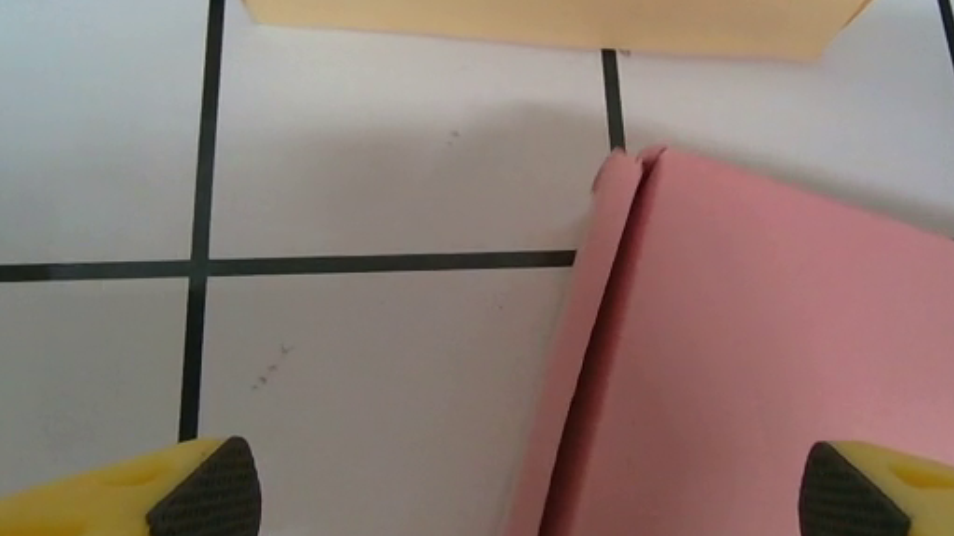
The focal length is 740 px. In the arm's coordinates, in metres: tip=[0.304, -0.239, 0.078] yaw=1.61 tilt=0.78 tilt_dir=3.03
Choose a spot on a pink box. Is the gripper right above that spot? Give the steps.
Pink box: at (753, 318)
Where the gripper would land: (481, 459)
Error right in the picture ≈ 0.051 m
Error up in the picture ≈ 0.027 m
Picture right, in the arm's axes = (cos(yaw), sin(yaw)) = (cos(1.61), sin(1.61)) = (-0.039, 0.999)
Picture up, in the arm's axes = (-sin(yaw), cos(yaw)) = (-0.999, -0.039)
Move = error right · picture right + error up · picture up = 0.051 · (-0.039, 0.999) + 0.027 · (-0.999, -0.039) = (-0.029, 0.050) m
Target = tip + move = (0.304, -0.239) + (-0.029, 0.050) = (0.275, -0.189) m
Length of the move = √((-0.029)² + 0.050²) = 0.058 m
Lined up (within 0.02 m)? 0.058 ≥ 0.02, so no
